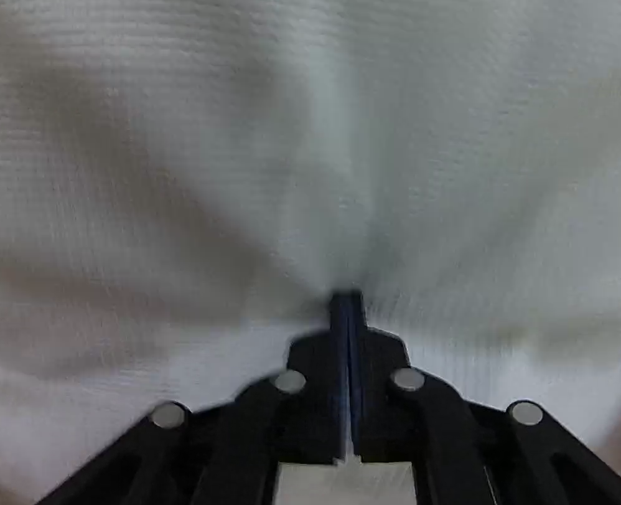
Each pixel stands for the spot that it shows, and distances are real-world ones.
Next, the distance between the point at (x=280, y=161) and the point at (x=382, y=344).
around 5.9 cm
Compute the depth of the point at (x=592, y=114) in camera coordinates.
around 10.4 cm
Tell me the distance from the camera to the point at (x=280, y=161).
around 11.0 cm
